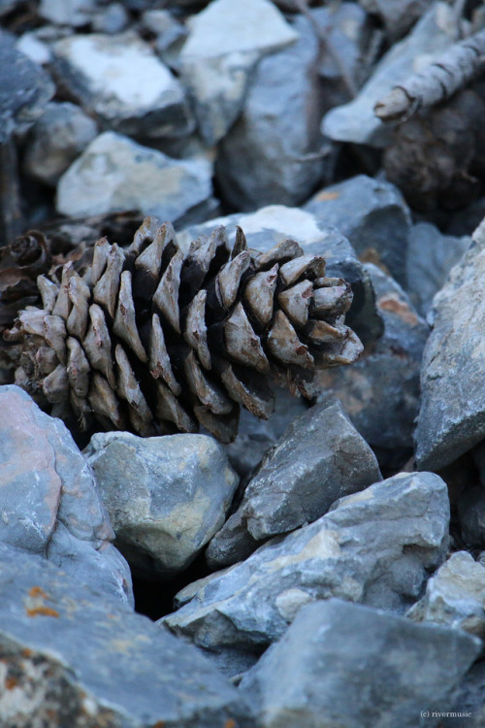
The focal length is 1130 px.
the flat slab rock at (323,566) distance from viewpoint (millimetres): 257
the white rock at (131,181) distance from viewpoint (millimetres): 408
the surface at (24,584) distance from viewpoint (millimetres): 241
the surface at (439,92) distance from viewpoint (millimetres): 389
